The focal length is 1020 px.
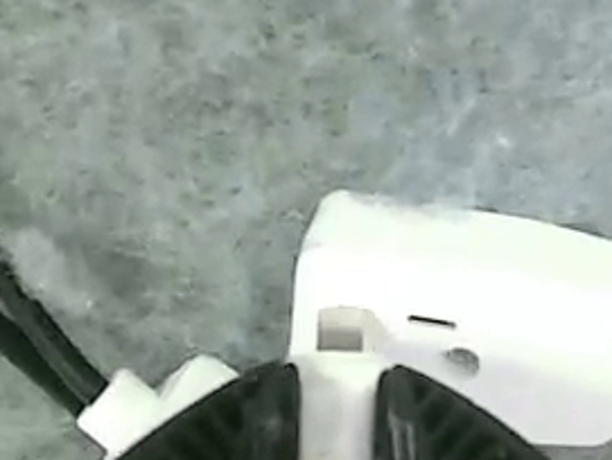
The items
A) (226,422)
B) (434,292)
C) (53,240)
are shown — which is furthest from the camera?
(53,240)

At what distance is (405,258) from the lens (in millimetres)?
147

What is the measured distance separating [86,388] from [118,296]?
1.6cm

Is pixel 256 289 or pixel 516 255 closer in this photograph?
pixel 516 255

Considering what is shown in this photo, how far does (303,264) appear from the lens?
0.150 meters

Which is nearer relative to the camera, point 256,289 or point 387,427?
point 387,427

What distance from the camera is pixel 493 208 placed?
16.6cm

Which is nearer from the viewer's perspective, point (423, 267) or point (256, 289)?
point (423, 267)

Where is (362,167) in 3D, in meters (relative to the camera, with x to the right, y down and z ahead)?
(0.009, -0.010, 0.164)

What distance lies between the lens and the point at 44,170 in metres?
0.168

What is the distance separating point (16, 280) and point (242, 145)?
0.046 meters

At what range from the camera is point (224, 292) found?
17.8 cm

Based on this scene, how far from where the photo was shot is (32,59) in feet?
0.520

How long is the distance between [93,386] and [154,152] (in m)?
0.041

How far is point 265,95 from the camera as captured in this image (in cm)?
15.9

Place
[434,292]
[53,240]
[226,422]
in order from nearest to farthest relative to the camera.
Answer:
1. [226,422]
2. [434,292]
3. [53,240]

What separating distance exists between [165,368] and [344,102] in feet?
0.202

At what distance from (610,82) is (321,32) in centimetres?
4.5

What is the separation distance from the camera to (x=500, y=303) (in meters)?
0.147

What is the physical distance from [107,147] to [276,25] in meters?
0.035

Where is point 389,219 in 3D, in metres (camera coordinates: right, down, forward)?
(0.013, -0.002, 0.152)

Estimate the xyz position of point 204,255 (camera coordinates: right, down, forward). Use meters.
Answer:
(-0.017, 0.004, 0.175)

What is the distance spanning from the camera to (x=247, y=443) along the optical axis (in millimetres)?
118
